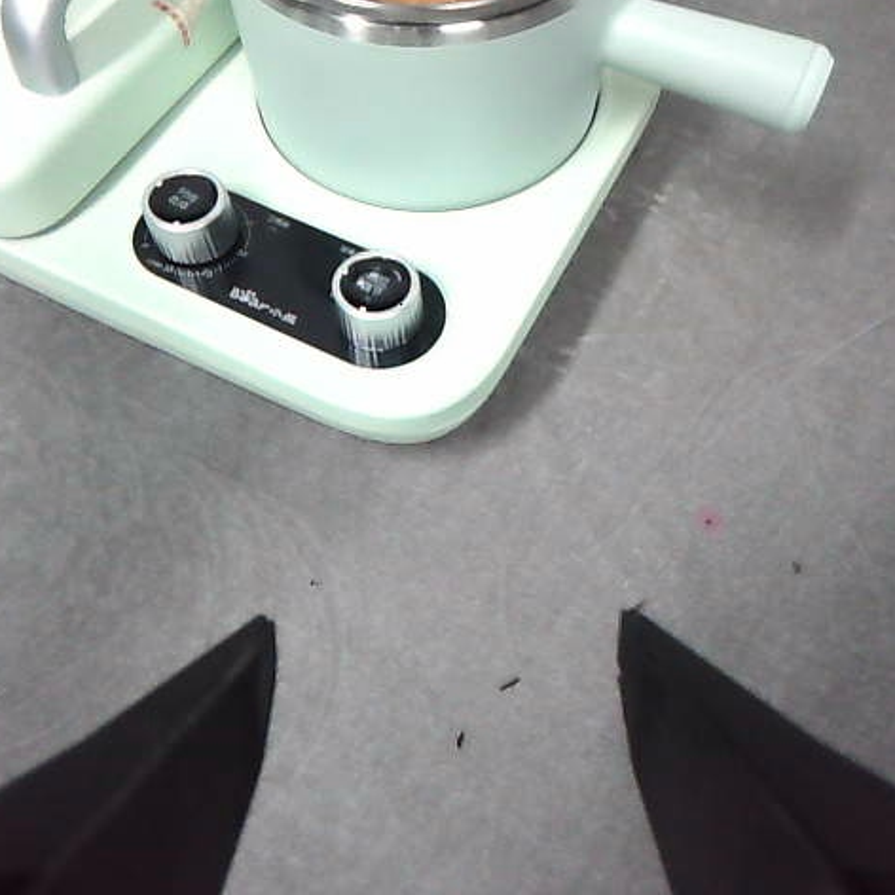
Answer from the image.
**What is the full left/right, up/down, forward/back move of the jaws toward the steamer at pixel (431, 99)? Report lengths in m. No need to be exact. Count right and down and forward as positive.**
(-0.01, -0.07, +0.23)

